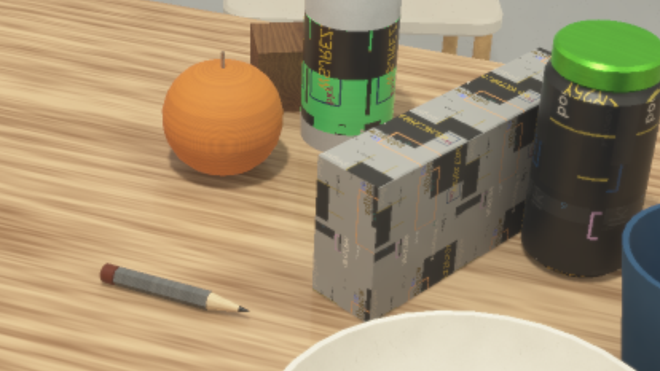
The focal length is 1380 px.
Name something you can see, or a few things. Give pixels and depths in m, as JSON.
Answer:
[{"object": "jar", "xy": [593, 145], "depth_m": 0.717}, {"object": "pencil", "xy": [166, 288], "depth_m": 0.730}, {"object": "box", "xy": [426, 190], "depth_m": 0.711}]

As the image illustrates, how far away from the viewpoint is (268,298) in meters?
0.740

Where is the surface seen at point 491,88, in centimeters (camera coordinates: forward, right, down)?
(77.0, 9.0, -5.4)

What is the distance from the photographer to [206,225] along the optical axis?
797mm

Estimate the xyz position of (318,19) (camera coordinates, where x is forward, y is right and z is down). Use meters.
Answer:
(0.829, -0.007, -0.100)

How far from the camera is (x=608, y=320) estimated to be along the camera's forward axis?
0.736m

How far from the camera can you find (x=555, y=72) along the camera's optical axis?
724mm

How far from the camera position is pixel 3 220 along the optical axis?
0.793m

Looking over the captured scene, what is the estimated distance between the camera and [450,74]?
3.186 ft

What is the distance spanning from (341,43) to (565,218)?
179 millimetres

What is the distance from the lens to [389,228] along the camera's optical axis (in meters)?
0.700

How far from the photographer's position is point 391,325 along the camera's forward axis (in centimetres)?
63.1
